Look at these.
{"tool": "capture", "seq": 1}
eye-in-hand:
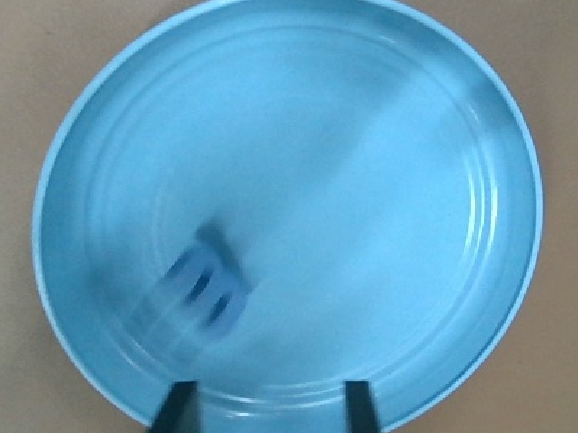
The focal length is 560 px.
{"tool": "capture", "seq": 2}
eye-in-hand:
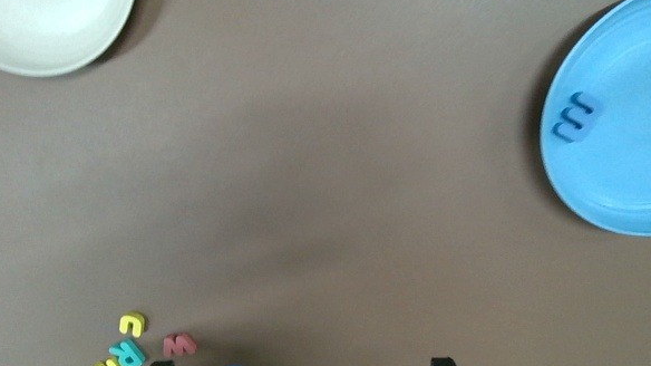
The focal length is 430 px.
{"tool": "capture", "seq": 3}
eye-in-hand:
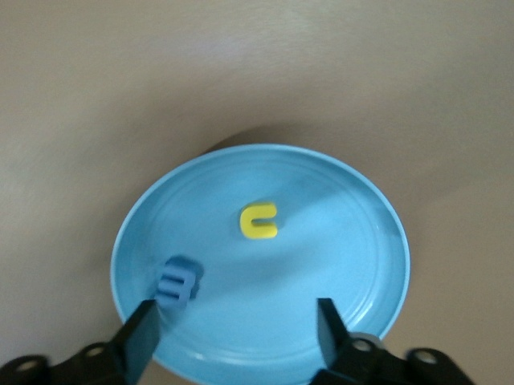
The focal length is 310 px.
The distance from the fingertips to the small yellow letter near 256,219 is 6.4 centimeters.
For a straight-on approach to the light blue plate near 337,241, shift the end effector 6.7 centimeters to the right and 2.0 centimeters up.
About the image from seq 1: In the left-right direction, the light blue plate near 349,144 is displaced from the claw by 2.8 centimeters to the right.
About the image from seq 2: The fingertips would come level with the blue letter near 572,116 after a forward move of 19.3 centimeters.
